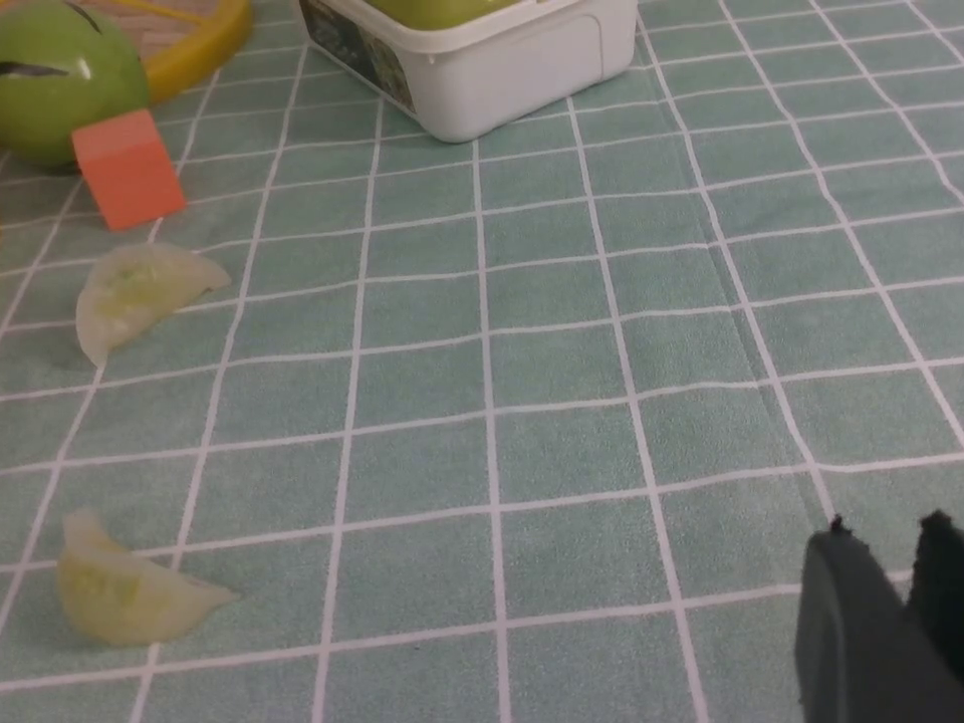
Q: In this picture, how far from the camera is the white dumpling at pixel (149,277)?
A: Roughly 0.357 m.
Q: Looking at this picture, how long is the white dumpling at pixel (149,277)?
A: Roughly 0.053 m.
